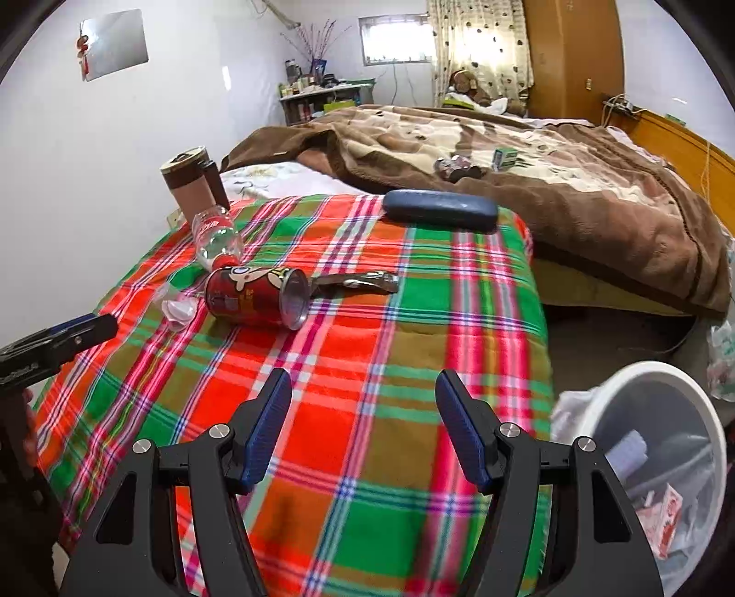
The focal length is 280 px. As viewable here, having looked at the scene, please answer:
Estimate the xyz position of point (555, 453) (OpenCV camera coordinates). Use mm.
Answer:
(60, 46, 63)

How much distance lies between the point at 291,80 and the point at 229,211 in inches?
92.73

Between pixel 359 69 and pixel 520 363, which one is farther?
pixel 359 69

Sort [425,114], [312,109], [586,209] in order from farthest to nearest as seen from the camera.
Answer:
[312,109]
[425,114]
[586,209]

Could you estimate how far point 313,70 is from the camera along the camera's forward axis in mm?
1886

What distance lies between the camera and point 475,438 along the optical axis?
0.236 ft

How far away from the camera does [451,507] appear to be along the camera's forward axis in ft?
0.399

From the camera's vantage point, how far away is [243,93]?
143.4 centimetres

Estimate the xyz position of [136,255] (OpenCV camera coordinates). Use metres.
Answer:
(-1.049, -0.233, 1.005)

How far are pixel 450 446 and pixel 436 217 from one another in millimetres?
254

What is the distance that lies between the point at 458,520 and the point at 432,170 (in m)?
0.716

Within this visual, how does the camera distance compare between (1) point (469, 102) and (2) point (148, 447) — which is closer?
(2) point (148, 447)

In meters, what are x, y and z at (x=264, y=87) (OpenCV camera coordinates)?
(-0.744, -1.681, 1.626)

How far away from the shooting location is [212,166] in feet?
1.126

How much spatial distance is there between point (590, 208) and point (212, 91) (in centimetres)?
192.3

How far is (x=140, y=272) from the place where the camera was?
0.353 m

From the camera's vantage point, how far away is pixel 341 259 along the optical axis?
293mm

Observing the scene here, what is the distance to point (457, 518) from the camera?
11.6 cm

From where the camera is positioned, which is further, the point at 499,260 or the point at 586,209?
the point at 586,209

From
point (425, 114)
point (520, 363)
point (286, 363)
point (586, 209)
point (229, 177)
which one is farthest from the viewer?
point (425, 114)

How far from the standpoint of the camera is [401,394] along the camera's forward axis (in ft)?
0.584

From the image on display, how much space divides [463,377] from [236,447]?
6.05 inches

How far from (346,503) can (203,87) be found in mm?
1922
